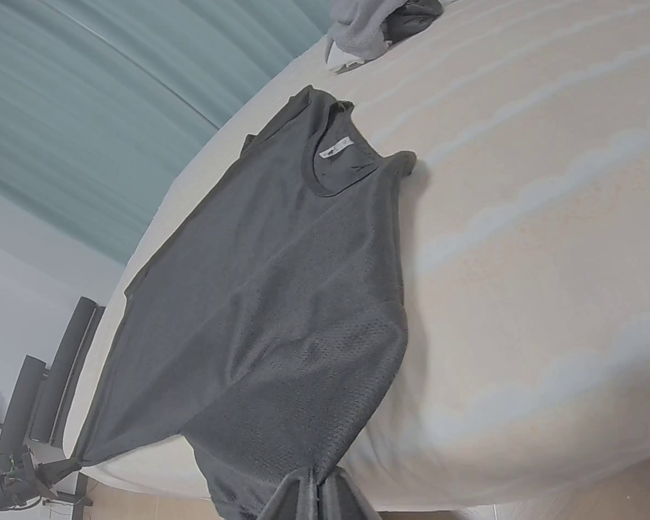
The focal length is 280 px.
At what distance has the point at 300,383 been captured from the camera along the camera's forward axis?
12.6 centimetres

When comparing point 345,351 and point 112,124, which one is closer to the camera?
point 345,351

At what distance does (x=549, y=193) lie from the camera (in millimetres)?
113

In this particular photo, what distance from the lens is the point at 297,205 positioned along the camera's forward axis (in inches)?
9.70

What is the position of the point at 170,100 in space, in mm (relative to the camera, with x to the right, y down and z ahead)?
(-859, -960, 1447)

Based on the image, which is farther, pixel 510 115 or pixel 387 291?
pixel 510 115

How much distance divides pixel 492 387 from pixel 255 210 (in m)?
0.270

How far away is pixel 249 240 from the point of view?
0.275 m

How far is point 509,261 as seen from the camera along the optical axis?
11.0 centimetres

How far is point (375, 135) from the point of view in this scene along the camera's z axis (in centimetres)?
24.8

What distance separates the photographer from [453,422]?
0.307 ft

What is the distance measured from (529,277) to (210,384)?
0.210 m

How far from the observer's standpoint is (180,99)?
145.7 cm

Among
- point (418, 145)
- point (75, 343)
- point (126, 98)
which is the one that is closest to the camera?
point (418, 145)

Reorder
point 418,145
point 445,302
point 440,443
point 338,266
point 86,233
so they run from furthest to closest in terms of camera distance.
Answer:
point 86,233 > point 418,145 > point 338,266 > point 445,302 > point 440,443

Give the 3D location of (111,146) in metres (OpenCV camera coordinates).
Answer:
(-1.378, -0.821, 1.584)

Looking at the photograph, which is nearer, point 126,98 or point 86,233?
point 126,98

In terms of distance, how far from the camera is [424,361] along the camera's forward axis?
0.111 metres

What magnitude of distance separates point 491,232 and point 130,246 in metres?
2.792

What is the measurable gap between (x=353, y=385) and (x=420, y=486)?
0.064 m

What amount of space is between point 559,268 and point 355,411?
0.324 ft

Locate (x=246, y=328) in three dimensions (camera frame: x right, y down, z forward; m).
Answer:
(-0.054, 0.046, 0.186)

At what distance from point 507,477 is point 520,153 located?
0.160 m
